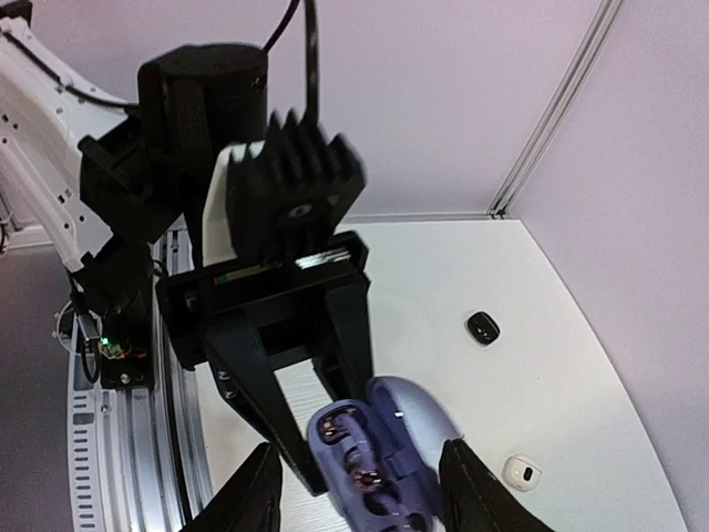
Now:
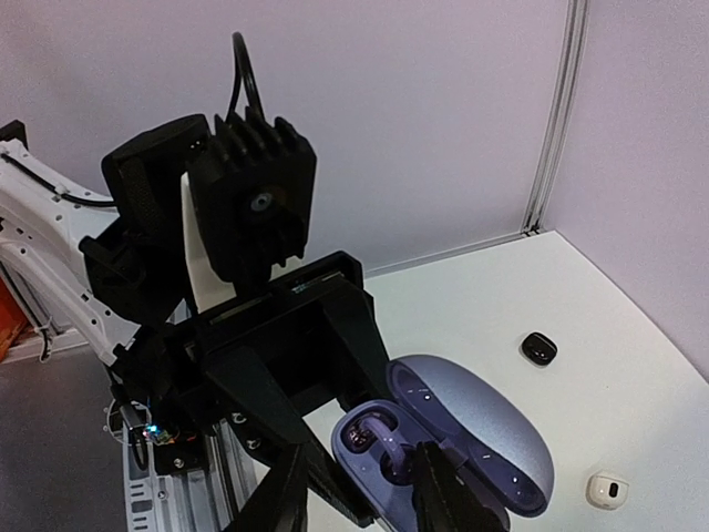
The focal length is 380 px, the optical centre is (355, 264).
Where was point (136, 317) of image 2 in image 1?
[123, 228]
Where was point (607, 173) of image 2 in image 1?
[583, 183]
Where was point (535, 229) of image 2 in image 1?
[501, 214]
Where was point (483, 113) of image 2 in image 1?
[482, 96]
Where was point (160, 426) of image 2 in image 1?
[111, 338]
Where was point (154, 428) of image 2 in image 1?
[106, 340]
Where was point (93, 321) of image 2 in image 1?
[66, 225]
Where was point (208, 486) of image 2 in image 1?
[151, 405]
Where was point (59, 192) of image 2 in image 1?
[63, 83]
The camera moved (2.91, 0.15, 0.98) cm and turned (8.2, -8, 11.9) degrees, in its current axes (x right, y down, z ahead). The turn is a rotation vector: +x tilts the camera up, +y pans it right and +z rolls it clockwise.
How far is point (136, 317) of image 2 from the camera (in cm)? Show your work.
Same point in image 1: (123, 228)
Lens distortion: too large to triangulate
Depth by eye: about 23.2 cm
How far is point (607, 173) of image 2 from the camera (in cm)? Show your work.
Same point in image 1: (583, 183)
Lens distortion: too large to triangulate
Depth by eye: about 58.8 cm
